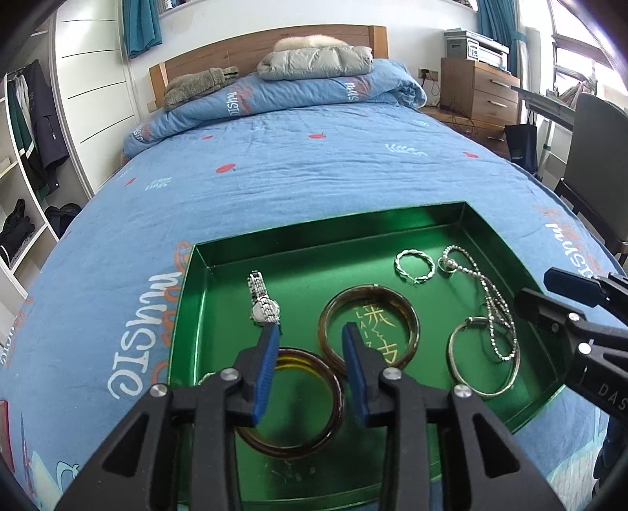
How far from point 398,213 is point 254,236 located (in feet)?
0.467

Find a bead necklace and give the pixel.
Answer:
(492, 302)

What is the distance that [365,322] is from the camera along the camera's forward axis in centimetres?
17.8

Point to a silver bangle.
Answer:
(483, 392)

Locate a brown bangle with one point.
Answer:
(369, 290)

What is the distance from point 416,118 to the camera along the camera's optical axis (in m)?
0.723

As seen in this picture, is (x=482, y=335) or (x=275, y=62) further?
(x=275, y=62)

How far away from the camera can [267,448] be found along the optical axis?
0.354 ft

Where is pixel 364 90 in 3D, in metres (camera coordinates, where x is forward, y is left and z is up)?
(0.884, -0.247, 0.808)

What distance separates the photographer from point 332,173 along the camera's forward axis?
380 millimetres

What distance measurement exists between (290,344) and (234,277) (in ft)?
0.293

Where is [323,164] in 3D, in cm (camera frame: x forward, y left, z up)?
(40.9, -2.3, 18.2)

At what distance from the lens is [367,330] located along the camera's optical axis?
0.566ft

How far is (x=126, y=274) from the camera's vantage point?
0.250 metres

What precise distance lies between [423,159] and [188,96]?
108.1 centimetres

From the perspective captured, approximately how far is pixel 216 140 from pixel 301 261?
0.651 m

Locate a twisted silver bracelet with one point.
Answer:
(397, 265)

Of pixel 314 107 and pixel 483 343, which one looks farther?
pixel 314 107

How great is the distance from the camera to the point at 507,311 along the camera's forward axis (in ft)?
0.488

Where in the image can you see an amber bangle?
(298,451)

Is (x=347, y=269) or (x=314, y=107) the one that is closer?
(x=347, y=269)

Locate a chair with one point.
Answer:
[596,165]

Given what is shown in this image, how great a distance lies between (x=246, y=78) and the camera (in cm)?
89.1
